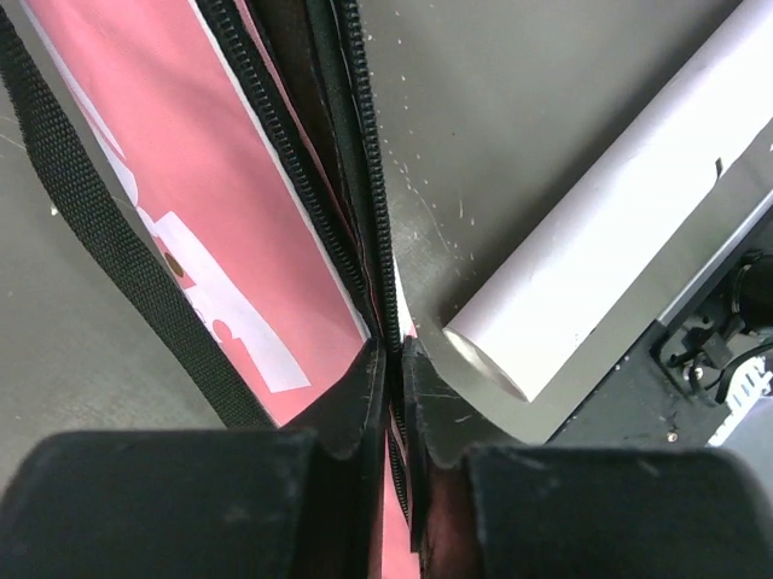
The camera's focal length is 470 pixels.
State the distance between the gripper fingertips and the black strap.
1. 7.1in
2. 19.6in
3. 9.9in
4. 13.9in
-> 1
